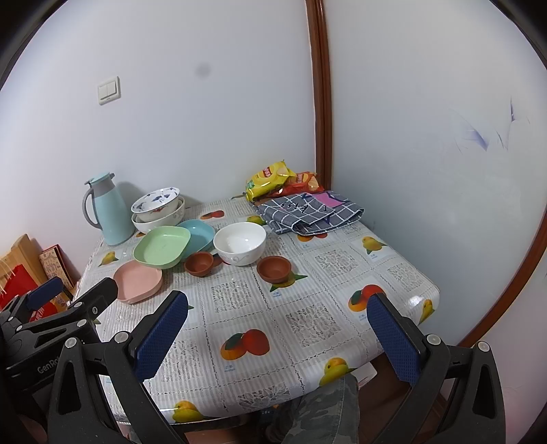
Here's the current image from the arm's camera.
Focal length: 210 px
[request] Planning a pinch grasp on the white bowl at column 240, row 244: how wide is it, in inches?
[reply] around 4.8 in
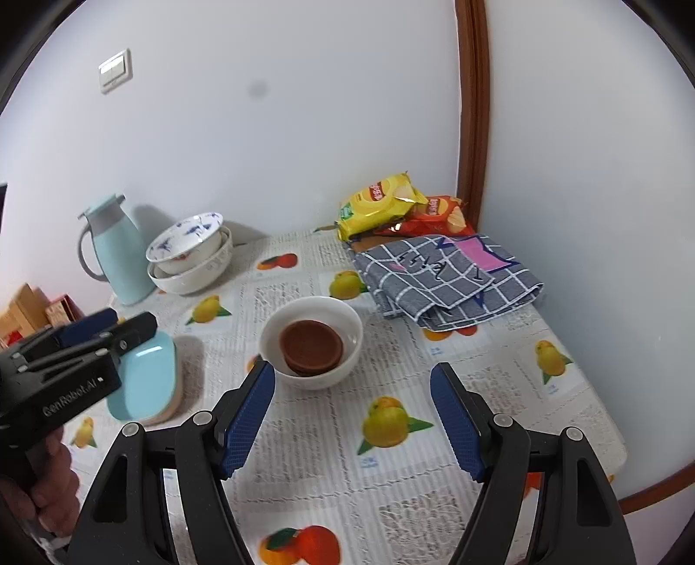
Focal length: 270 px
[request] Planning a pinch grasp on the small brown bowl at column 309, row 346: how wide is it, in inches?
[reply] around 2.8 in
